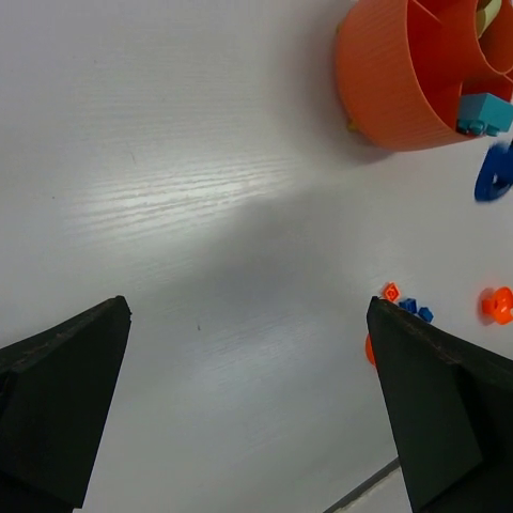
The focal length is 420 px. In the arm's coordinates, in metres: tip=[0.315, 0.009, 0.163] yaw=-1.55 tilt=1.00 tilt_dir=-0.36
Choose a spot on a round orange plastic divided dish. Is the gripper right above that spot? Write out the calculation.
Round orange plastic divided dish: pixel (428, 64)
Spot straight below the gripper: (136, 290)
Gap right in the picture ~ 0.206 m
Gap up in the picture ~ 0.174 m
Picture right, in the arm's axes = (cos(yaw), sin(yaw)) = (cos(-1.55), sin(-1.55)) = (0.021, -1.000)
Picture up, in the arm's axes = (-sin(yaw), cos(yaw)) = (1.000, 0.021)
Move = gap right * picture right + gap up * picture up = 0.206 * (0.021, -1.000) + 0.174 * (1.000, 0.021) = (0.178, -0.202) m
Goal = tip + move = (0.315, 0.009) + (0.178, -0.202) = (0.493, -0.193) m
Distance to move = sqrt(0.178**2 + (-0.202)**2) = 0.269 m
Lined up (within 0.02 m)? 0.269 >= 0.02, so no
